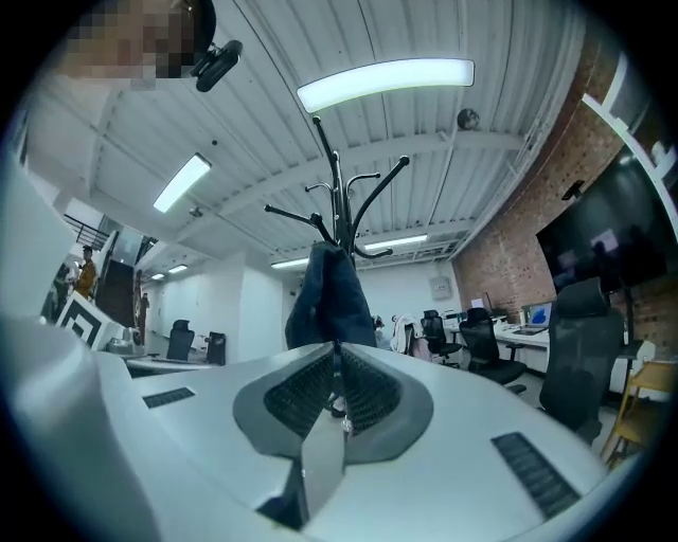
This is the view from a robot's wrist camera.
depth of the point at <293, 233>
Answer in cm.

I'd say 316.8 cm.

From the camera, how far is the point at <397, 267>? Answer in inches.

I'd say 176.3 in.

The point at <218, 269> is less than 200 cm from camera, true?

no

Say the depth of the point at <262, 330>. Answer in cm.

The point at <262, 330> sits about 346.1 cm away.

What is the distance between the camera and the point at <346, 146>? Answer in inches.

It's 58.7 in away.

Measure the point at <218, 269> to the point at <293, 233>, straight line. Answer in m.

My estimate is 2.323 m.

